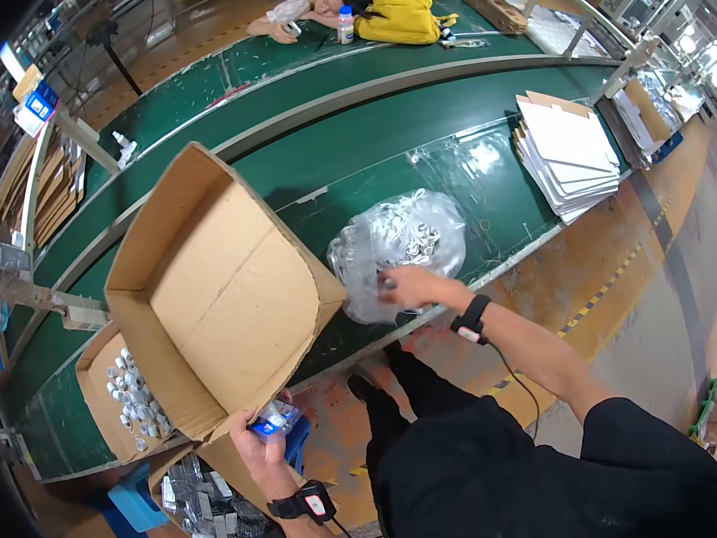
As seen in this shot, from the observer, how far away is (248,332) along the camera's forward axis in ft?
1.797

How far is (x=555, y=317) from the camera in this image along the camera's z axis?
4.663 feet

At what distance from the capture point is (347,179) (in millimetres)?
737

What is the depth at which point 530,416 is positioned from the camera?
125.7 cm

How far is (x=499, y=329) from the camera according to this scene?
38.3 cm

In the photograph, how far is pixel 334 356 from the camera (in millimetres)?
653

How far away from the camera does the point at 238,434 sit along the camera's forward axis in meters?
0.350

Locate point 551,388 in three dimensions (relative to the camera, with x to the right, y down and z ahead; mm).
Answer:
(272, 176, 320)

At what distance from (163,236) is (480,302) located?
27.43 inches

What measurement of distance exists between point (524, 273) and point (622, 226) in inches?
47.99

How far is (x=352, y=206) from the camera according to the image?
71.3 cm

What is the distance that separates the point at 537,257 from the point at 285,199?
4.912ft

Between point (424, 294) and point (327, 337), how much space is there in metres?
0.288

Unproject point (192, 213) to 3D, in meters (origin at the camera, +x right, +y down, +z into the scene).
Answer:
(-0.392, -0.125, 0.585)

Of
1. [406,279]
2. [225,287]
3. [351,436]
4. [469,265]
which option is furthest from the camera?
[351,436]

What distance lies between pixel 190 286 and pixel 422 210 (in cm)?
57.2

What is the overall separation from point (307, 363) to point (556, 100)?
3.963 feet

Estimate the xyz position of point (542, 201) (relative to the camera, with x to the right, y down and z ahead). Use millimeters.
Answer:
(551, -205, 726)

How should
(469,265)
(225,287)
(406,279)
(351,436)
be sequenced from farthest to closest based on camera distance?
(351,436)
(469,265)
(225,287)
(406,279)

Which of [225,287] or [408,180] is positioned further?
[408,180]

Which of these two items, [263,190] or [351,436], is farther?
[351,436]

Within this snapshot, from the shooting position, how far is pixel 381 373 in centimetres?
128.4
